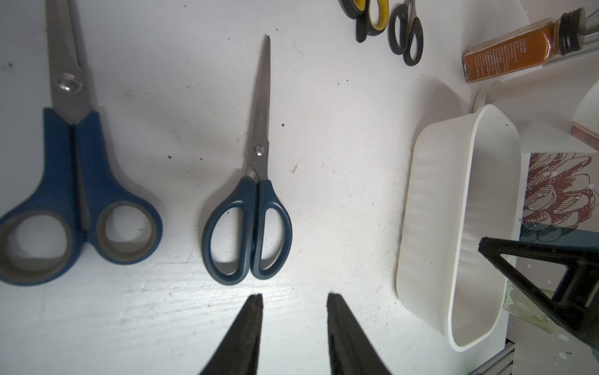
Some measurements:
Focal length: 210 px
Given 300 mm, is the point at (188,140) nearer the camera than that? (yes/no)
yes
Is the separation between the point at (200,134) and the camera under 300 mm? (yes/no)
yes
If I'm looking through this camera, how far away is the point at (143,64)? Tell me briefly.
The depth at the point at (143,64) is 122 mm.
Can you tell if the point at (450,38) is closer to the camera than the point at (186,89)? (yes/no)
no
